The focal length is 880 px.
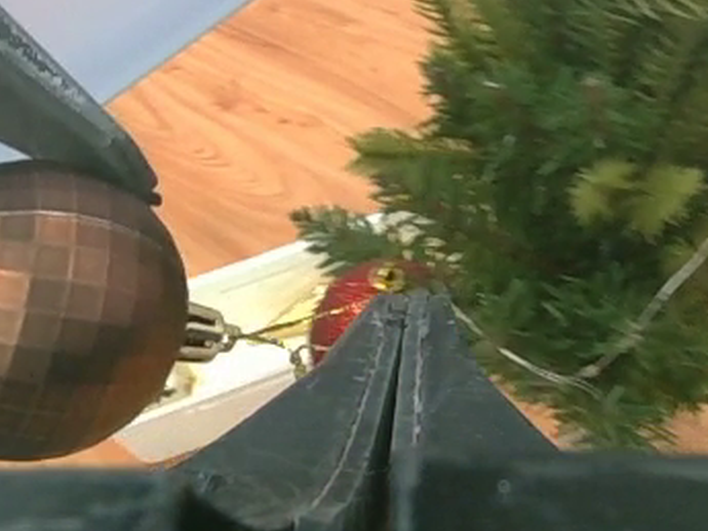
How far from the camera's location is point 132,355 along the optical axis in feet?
0.448

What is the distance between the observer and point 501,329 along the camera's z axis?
0.252 meters

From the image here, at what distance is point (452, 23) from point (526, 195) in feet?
0.216

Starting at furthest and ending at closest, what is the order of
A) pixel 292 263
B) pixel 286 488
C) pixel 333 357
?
pixel 292 263, pixel 333 357, pixel 286 488

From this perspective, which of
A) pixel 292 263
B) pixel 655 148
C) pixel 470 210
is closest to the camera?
pixel 655 148

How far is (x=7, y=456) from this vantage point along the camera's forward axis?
139 mm

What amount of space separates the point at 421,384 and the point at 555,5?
16.1 centimetres

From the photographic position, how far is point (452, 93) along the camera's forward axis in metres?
0.270

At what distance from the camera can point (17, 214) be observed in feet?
0.433

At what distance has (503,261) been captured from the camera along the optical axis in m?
0.268

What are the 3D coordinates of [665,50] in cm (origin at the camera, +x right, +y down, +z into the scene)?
(8.1, -5.6, 21.8)

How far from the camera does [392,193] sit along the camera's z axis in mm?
278

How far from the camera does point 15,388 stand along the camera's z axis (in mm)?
130

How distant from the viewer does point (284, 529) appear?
0.048m

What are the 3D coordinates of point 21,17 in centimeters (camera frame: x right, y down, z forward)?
(-31.4, -23.8, 85.4)

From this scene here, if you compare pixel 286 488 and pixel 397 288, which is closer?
pixel 286 488

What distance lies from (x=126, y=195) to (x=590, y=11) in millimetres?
134

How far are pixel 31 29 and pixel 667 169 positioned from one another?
2.562 feet

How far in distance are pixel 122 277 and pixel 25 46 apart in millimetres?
44

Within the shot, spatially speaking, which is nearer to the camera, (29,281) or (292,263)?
(29,281)

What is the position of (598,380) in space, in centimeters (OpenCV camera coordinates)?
(7.2, 3.3, 25.4)

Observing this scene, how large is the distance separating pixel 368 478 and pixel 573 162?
176 millimetres
